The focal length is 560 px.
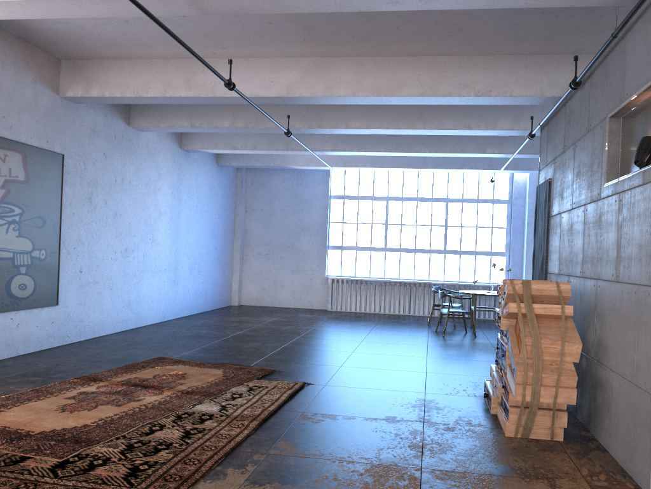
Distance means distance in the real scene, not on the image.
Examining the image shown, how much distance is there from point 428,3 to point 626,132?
1928 mm

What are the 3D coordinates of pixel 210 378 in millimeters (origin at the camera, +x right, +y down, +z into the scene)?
(-1530, 1341, 6214)

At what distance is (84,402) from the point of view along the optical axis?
16.7ft

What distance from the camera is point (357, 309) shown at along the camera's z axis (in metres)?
14.4

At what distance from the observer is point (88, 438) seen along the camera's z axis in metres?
4.16

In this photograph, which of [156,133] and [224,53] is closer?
[224,53]

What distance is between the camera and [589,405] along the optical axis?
497cm

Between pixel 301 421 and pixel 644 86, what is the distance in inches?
147

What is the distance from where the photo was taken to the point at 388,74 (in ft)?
23.3

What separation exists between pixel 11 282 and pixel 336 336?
16.7ft

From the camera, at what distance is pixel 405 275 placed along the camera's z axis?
14.5 metres

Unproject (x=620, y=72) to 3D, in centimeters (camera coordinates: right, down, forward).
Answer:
(217, -147, 450)

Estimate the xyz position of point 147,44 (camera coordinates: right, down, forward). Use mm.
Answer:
(-2519, -2641, 7026)

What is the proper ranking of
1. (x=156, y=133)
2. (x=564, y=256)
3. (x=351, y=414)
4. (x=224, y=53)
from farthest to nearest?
(x=156, y=133) > (x=224, y=53) > (x=564, y=256) > (x=351, y=414)

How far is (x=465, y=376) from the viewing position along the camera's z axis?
23.0 ft

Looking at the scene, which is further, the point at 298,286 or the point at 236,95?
the point at 298,286

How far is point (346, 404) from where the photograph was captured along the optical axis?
5.48 m

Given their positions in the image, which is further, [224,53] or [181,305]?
[181,305]

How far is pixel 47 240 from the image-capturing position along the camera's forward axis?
762cm

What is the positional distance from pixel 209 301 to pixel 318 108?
20.2 ft

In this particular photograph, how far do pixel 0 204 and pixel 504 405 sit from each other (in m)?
6.16

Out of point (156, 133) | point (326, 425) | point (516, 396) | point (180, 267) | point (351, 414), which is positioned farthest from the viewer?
point (180, 267)

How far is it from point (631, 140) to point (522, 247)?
974 centimetres
